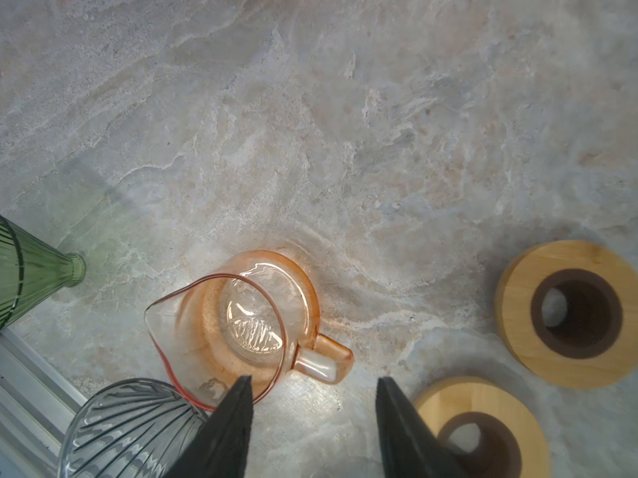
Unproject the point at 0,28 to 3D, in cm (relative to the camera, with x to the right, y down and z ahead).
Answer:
(-34.5, -21.5, 28.5)

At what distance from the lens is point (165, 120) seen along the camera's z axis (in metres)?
0.262

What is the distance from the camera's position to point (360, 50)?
0.819 ft

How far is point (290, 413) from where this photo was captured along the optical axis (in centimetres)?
23.5

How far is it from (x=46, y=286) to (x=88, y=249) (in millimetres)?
58

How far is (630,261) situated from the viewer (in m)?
0.226

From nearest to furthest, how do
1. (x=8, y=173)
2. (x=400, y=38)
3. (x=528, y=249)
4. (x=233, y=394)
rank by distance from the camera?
(x=233, y=394)
(x=528, y=249)
(x=400, y=38)
(x=8, y=173)

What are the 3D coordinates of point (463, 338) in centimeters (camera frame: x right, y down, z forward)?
(12.2, 7.9, 22.9)

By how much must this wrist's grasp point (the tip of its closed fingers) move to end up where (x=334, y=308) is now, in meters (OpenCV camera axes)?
(0.015, 0.007, 0.143)

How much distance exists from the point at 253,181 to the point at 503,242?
226 millimetres

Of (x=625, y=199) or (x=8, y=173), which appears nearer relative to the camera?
(x=625, y=199)

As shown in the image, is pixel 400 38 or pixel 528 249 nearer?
pixel 528 249

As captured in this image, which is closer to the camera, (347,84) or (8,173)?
(347,84)

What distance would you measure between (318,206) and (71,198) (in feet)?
0.815

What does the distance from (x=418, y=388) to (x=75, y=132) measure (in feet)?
1.315

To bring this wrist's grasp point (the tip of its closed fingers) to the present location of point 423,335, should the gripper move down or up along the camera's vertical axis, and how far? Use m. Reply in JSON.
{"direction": "down", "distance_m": 0.027}

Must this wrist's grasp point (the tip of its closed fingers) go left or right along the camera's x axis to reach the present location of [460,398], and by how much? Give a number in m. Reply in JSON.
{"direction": "right", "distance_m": 0.108}

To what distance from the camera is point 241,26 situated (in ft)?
0.857

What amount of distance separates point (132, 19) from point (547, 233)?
439 mm

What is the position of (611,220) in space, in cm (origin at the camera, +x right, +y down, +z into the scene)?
(24.2, -1.4, 22.6)

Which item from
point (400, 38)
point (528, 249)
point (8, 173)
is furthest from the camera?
point (8, 173)

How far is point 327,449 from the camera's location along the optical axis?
23.0 centimetres

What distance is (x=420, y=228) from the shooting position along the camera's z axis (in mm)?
236

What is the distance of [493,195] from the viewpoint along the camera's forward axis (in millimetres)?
233

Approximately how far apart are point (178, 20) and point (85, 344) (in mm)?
313

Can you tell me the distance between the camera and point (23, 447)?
0.825 ft

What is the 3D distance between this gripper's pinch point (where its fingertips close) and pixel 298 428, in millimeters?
175
